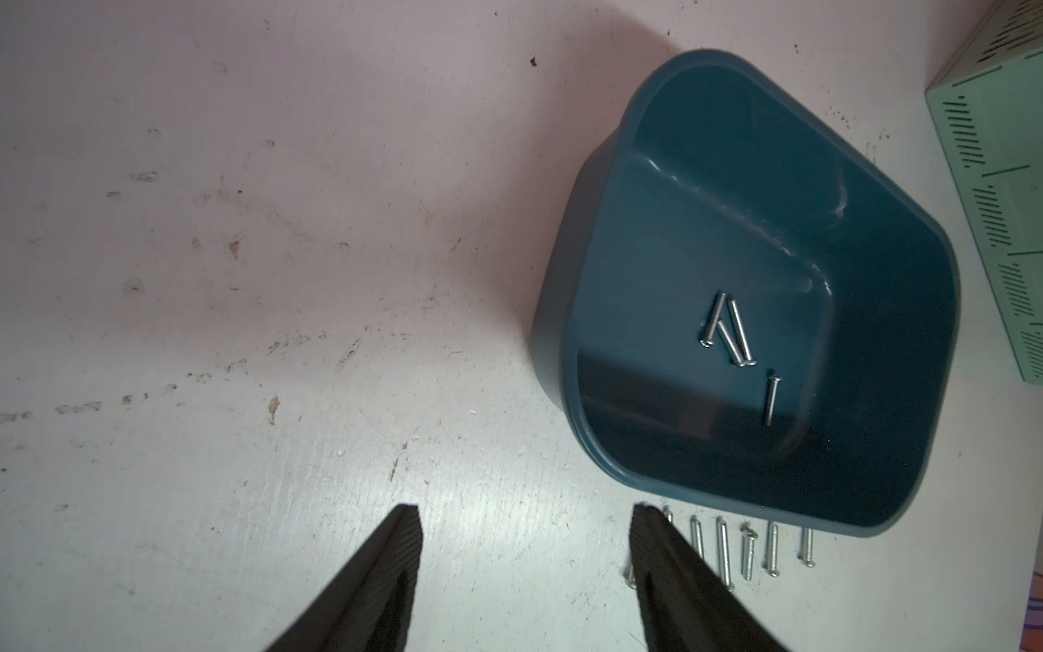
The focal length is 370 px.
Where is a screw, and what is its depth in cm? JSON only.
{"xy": [747, 533], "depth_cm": 24.8}
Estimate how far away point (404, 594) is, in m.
0.09
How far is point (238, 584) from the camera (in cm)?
15.1
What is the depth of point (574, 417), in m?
0.13
